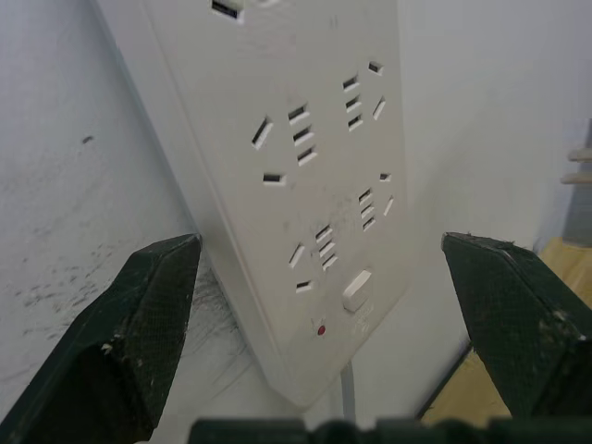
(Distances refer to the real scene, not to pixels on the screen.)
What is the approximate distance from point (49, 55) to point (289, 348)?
0.104 meters

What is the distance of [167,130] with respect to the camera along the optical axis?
0.294 ft

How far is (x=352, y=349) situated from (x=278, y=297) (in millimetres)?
61

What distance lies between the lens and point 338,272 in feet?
0.423

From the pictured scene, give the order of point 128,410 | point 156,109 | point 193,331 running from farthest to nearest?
point 193,331 → point 156,109 → point 128,410

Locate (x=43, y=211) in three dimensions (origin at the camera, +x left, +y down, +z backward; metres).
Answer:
(0.060, -0.002, -0.086)

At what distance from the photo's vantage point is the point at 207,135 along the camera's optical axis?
84 mm

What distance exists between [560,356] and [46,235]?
11.0cm

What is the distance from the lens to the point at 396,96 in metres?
0.135

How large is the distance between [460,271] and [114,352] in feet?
0.270

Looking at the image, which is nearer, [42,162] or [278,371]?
[42,162]

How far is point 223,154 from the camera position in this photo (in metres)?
0.087

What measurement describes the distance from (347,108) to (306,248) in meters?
0.046

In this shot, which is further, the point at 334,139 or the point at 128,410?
the point at 334,139

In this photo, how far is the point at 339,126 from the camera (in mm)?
114

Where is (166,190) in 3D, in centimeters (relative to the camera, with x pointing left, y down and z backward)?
(3.6, -0.8, -10.1)

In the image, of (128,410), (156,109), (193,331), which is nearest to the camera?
(128,410)

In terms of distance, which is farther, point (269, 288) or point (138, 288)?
point (269, 288)

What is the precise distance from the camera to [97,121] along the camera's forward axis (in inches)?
3.47

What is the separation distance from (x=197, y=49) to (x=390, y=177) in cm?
9.4

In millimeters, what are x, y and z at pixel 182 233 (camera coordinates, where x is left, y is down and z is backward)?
(32, 4, -104)

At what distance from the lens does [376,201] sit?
14.2 cm

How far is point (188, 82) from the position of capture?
0.077 meters
